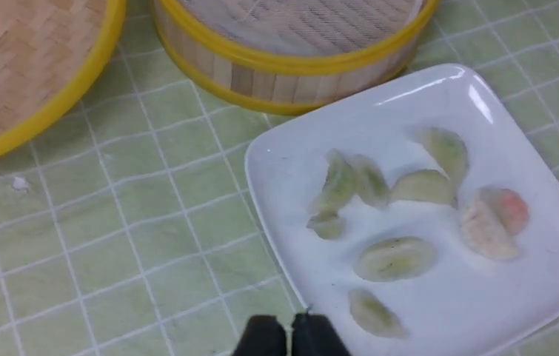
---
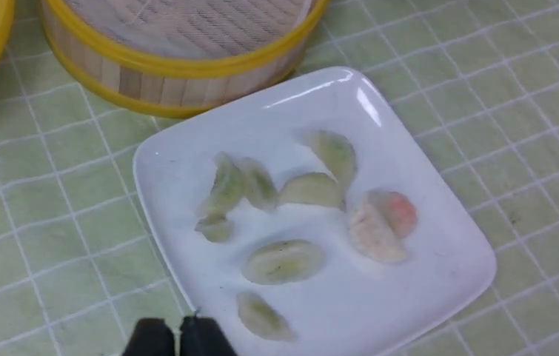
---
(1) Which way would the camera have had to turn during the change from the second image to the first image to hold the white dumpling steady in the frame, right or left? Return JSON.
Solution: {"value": "right"}
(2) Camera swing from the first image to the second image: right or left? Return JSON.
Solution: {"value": "right"}
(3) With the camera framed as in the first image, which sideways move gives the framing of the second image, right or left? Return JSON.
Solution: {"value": "right"}
